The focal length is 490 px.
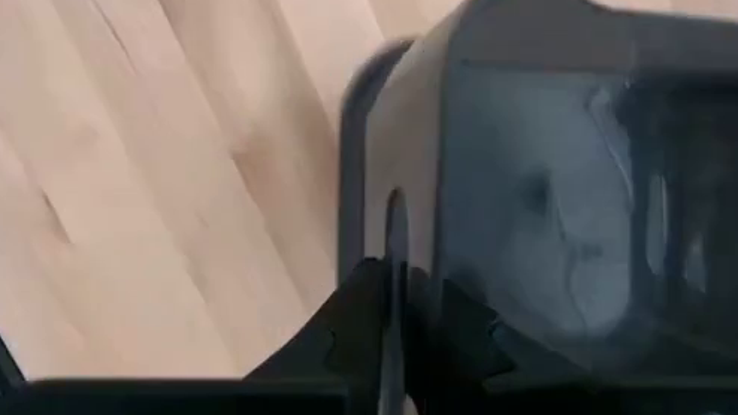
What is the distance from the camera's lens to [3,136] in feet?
0.73

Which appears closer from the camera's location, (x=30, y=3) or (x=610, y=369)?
(x=30, y=3)

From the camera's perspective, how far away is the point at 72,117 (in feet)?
0.74

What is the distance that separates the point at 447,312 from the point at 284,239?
0.574ft

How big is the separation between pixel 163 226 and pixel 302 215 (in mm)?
70

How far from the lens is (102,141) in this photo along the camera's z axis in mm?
228

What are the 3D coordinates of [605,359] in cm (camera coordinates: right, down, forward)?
(12.1, 7.7, 25.2)

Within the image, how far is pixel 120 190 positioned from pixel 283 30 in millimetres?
112

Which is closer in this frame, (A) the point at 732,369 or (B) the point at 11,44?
(B) the point at 11,44

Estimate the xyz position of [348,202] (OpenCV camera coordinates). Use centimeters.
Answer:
(-1.0, -0.3, 24.3)

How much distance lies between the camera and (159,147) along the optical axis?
23.1 centimetres

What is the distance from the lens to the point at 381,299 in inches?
3.36

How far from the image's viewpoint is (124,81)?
225 millimetres

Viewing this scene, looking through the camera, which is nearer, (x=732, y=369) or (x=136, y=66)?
(x=136, y=66)

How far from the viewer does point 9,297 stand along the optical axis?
23.5cm

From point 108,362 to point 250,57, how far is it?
0.564 feet

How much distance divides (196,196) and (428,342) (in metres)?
0.18

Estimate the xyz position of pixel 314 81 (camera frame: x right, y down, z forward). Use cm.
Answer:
(-2.7, -6.2, 23.3)

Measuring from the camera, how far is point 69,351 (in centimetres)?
24.2

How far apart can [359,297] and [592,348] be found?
21.2cm

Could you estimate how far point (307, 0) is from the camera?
0.23 meters
